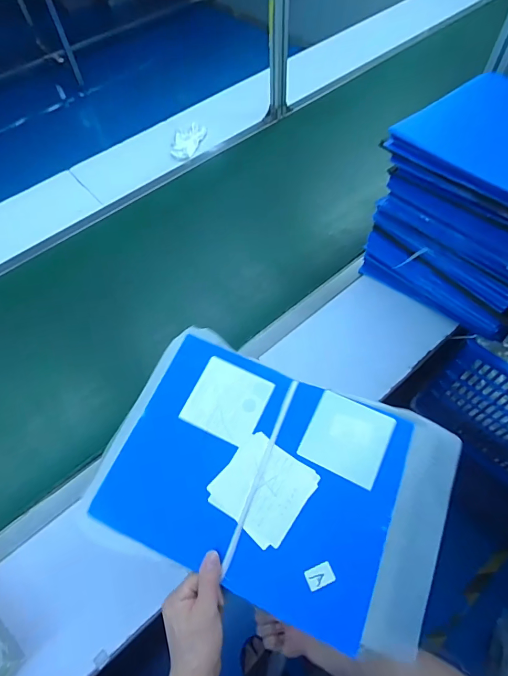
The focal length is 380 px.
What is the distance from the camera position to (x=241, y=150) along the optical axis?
128.3 cm

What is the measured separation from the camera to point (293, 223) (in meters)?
1.114

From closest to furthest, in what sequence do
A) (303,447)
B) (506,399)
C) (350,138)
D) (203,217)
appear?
(303,447) → (506,399) → (203,217) → (350,138)

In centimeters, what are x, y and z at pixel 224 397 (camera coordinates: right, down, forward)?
(-4.1, 8.3, 53.1)

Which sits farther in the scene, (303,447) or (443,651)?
(443,651)

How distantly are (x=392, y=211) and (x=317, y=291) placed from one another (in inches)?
9.96

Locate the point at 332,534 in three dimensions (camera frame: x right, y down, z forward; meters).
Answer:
(0.093, 0.233, 0.452)

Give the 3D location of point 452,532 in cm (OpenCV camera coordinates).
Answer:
(69.9, 68.5, 135.2)

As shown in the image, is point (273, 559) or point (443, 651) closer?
point (273, 559)

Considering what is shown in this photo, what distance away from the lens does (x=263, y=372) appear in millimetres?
554

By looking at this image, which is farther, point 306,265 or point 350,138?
point 350,138

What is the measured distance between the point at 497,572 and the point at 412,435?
3.804 ft

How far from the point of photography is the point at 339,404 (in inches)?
20.70

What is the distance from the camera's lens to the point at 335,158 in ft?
4.085

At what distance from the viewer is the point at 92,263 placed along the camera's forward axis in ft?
3.425

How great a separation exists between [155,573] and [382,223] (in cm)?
83.0

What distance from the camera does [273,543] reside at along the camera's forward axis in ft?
1.471

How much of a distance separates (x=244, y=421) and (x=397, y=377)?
0.465 metres

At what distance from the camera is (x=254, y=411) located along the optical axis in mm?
522

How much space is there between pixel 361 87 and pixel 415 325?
1066mm

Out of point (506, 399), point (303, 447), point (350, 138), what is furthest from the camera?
point (350, 138)

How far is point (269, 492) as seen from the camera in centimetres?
47.5

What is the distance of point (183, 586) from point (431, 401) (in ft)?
3.044
